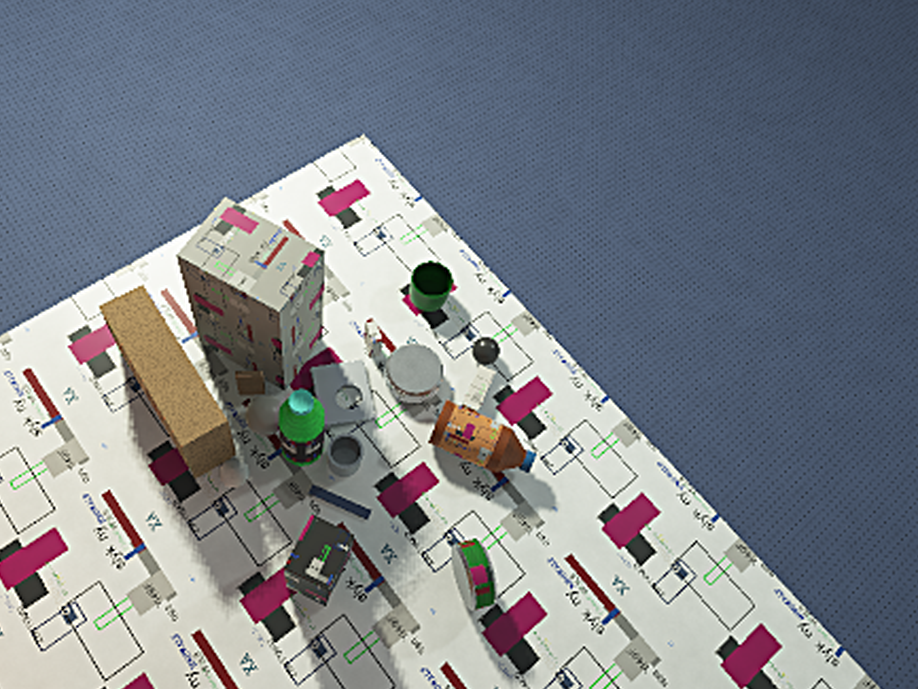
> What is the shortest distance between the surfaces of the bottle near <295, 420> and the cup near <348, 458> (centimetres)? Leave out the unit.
0.9
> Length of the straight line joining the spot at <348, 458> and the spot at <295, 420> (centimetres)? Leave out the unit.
16.0
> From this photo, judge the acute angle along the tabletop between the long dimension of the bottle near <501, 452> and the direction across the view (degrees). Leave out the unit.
22
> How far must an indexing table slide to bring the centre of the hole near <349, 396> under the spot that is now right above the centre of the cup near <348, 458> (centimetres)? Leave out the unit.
9.3
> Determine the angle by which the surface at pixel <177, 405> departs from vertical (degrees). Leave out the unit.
90
